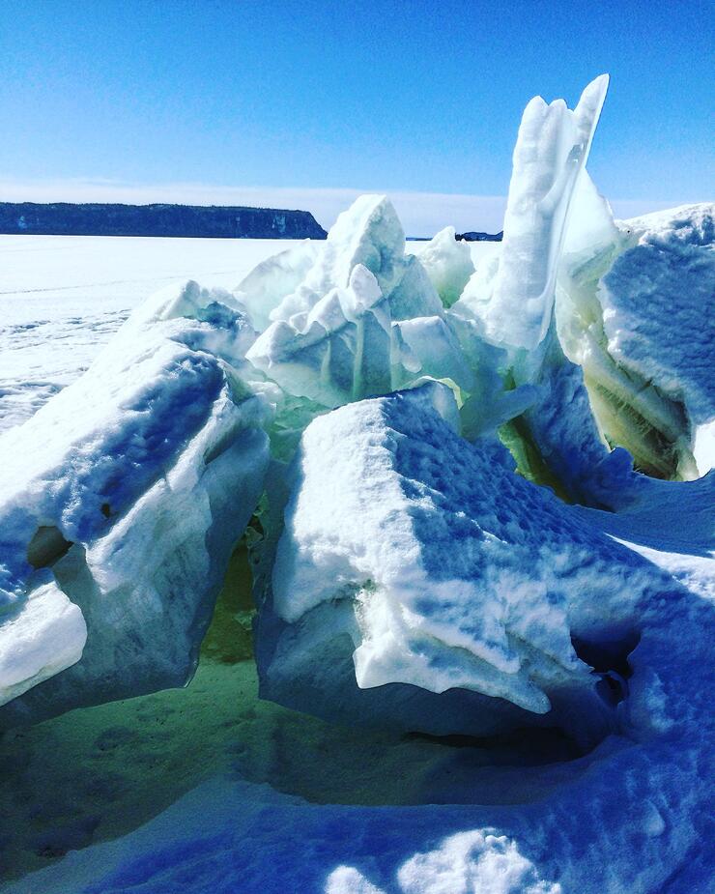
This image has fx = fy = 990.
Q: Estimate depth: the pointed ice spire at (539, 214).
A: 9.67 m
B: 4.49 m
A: B
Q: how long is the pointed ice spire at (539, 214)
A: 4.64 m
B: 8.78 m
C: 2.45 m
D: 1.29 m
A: D
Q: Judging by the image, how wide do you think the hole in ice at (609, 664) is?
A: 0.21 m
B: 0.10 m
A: A
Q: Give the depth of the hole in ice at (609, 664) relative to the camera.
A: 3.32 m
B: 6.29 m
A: A
